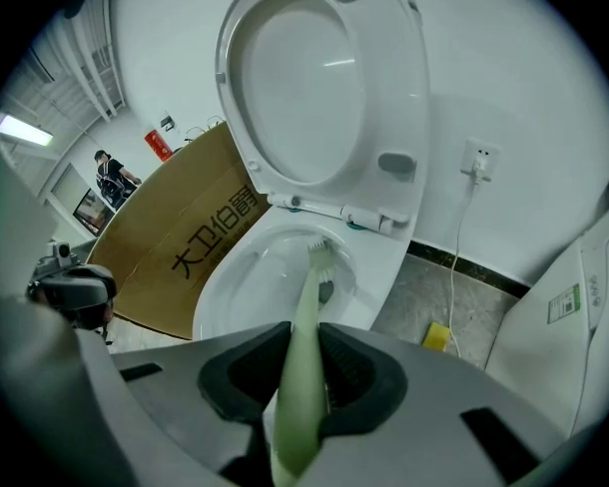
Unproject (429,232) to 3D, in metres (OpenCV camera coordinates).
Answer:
(0.444, -0.044, 0.442)

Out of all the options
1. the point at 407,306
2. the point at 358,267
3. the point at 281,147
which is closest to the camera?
the point at 358,267

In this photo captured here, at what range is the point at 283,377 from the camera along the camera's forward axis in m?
0.076

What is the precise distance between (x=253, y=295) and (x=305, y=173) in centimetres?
33.1

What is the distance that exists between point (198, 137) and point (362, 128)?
0.403 metres

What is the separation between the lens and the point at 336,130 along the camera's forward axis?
16.7 cm

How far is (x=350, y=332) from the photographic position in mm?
84

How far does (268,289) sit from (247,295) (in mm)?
60

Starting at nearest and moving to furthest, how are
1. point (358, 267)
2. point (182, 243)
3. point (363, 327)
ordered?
point (363, 327) → point (358, 267) → point (182, 243)

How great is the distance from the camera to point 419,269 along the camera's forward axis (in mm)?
526

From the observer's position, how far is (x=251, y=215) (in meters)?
0.498

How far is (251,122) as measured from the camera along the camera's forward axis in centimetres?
24.1

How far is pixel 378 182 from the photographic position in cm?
17.4

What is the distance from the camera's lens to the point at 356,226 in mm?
263

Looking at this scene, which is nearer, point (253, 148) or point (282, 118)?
point (282, 118)

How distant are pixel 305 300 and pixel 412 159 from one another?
17.7 centimetres

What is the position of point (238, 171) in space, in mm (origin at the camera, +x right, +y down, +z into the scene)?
(-203, -222, 417)

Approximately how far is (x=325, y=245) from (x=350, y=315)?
0.157m

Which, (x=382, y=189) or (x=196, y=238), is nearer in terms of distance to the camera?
(x=382, y=189)

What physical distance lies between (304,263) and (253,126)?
0.360m

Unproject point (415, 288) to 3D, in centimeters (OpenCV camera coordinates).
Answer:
(43.2, 17.5, 49.0)

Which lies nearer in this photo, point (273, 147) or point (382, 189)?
point (382, 189)

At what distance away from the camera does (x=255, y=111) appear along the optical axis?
0.222 metres
